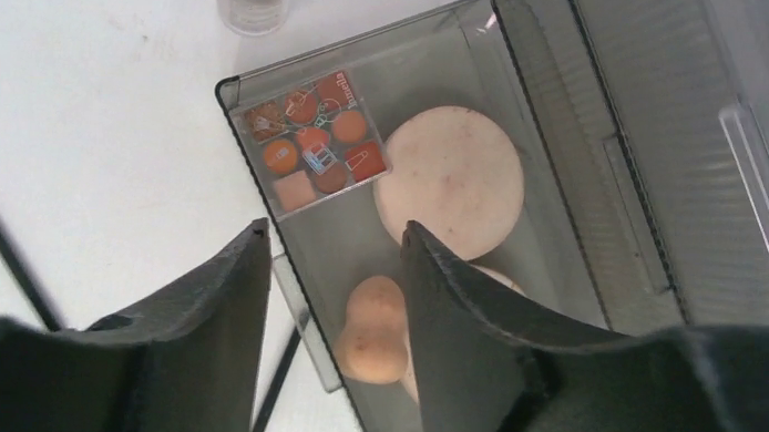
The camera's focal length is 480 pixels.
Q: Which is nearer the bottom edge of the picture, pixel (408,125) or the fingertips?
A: the fingertips
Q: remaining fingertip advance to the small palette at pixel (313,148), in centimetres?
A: 9.3
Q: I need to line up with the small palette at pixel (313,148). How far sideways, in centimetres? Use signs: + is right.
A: -1.4
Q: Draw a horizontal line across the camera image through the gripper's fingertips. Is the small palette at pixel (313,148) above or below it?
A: above
